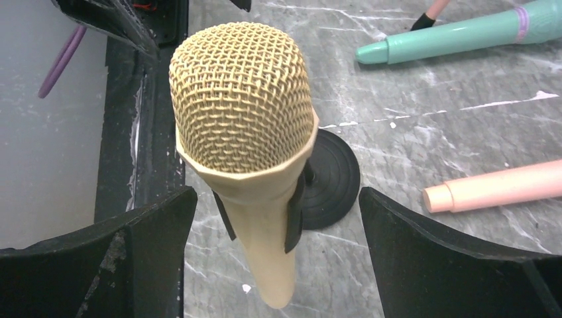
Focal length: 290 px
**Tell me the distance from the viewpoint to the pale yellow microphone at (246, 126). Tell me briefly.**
8.0 centimeters.

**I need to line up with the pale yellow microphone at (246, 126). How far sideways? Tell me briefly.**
I'd say 0.5 centimeters left.

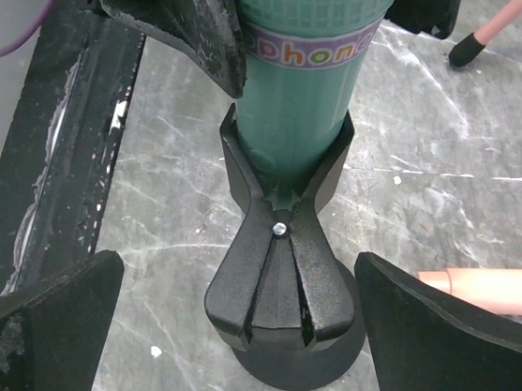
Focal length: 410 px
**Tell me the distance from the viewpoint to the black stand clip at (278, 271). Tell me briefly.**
11.3 centimeters.

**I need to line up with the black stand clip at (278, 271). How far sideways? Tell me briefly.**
I'd say 1.4 centimeters right.

